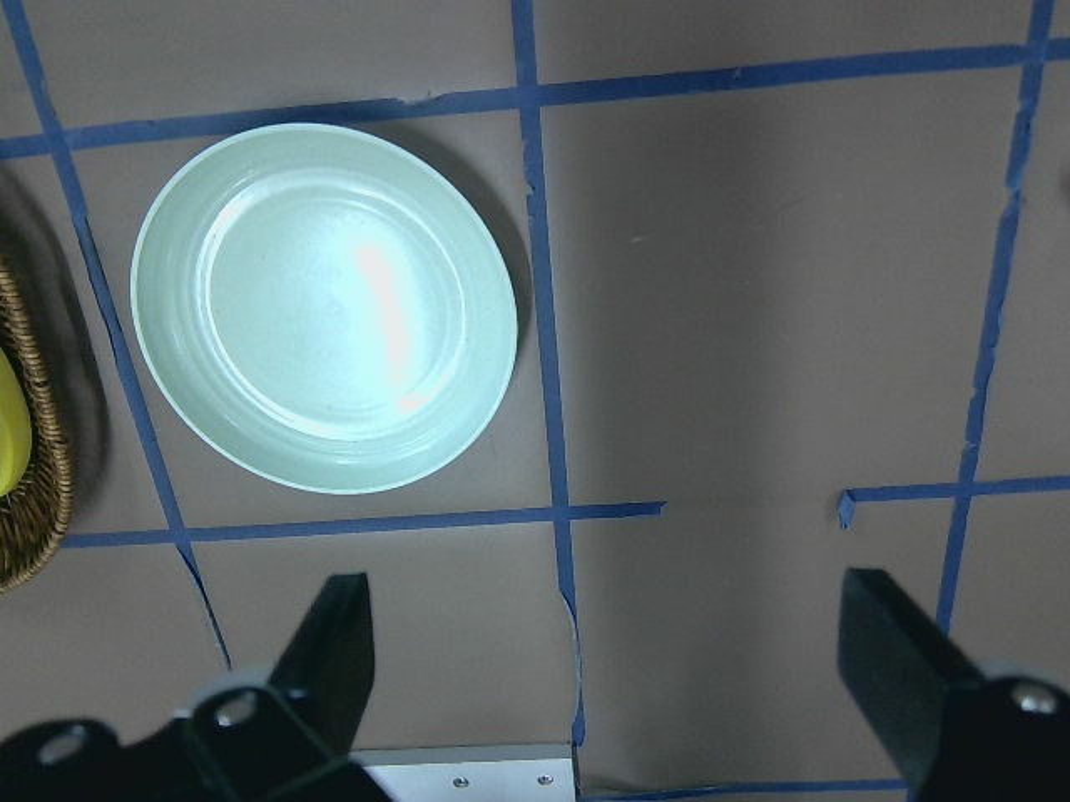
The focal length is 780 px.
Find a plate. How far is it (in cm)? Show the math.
Position in the image: (321, 291)
Endpoints: (183, 167), (464, 449)
Size in pixels = √((464 - 183)² + (449 - 167)²) = 398 px
Real size ≈ 19.4 cm
Distance from the camera = focal length × real size / size in pixels = 780 × 19.4 / 398 = 38.0 cm
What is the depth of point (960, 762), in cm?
8.2
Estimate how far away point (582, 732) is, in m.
0.54
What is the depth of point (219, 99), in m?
0.38
